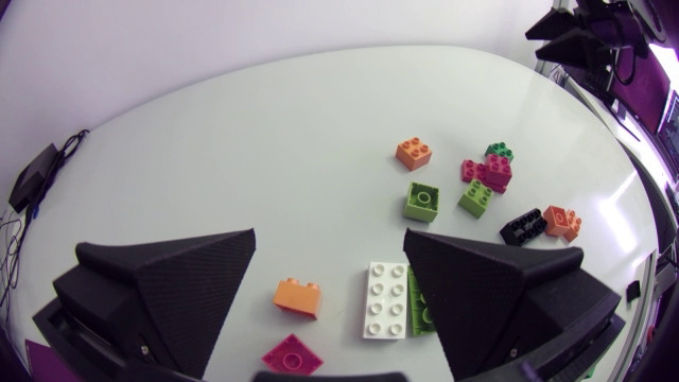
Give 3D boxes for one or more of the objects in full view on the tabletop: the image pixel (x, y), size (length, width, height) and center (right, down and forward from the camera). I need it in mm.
1. green toy brick: [421, 204], [35, 32, 23], [82, 14, 234] mm
2. green toy brick: [476, 197], [33, 30, 23], [152, 11, 239] mm

